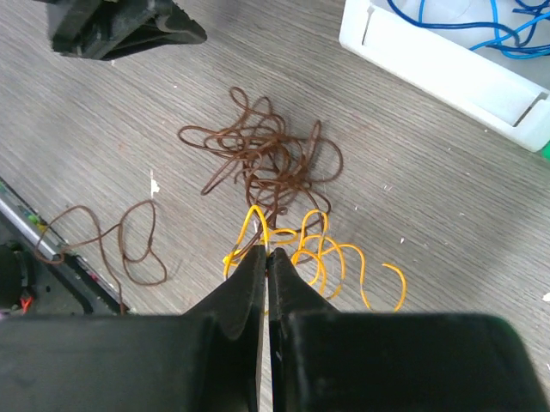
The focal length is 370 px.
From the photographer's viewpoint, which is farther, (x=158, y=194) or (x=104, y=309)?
(x=104, y=309)

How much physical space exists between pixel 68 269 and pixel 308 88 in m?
0.274

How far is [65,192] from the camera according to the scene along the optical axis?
35.1cm

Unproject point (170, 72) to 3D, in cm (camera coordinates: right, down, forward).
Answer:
(-8.5, -10.9, 30.2)

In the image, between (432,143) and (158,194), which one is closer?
(432,143)

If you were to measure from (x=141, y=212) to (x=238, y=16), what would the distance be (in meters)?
0.174

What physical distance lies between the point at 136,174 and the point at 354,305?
0.679 ft

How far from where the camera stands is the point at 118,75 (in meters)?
0.326

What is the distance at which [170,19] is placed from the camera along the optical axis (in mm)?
209

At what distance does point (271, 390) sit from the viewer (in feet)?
0.190

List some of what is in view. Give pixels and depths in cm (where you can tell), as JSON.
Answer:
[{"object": "white bin", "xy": [446, 77], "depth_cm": 18.7}, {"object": "yellow cable", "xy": [317, 252]}]

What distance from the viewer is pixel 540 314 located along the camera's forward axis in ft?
0.654

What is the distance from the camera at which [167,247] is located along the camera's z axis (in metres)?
0.301

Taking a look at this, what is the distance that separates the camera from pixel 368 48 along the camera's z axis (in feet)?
0.677

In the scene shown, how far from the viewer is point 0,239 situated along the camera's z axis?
37.3 centimetres

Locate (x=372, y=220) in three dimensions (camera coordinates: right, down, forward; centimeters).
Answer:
(6.2, 0.9, 23.6)

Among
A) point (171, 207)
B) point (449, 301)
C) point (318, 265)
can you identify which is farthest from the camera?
point (171, 207)

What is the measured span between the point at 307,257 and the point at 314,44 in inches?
5.71
